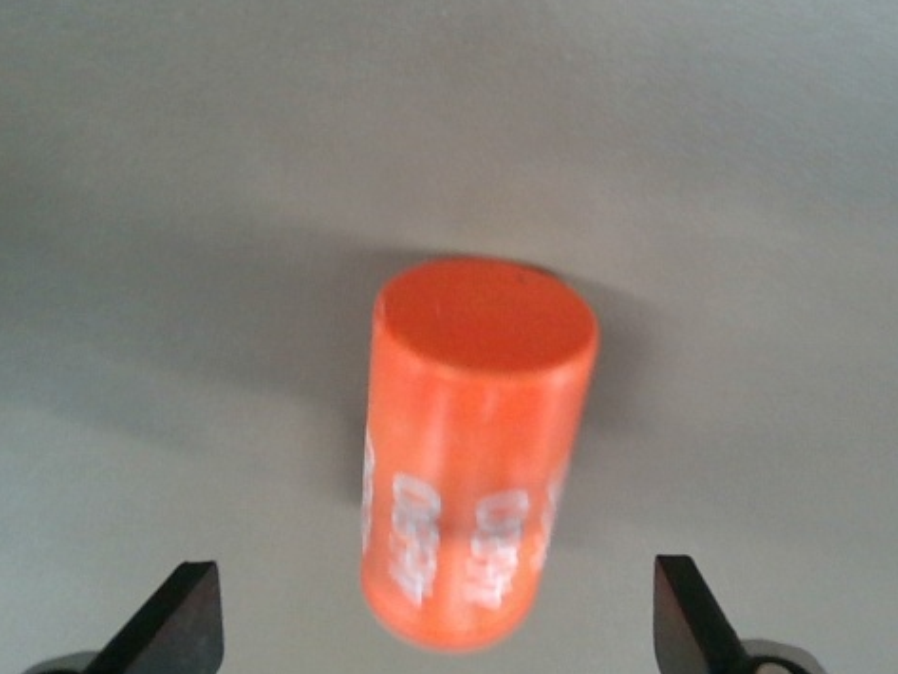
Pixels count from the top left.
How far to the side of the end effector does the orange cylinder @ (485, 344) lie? 10 millimeters right
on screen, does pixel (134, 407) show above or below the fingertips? Above
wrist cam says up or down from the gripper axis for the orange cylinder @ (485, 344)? Up
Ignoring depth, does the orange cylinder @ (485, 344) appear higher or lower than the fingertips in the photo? Higher
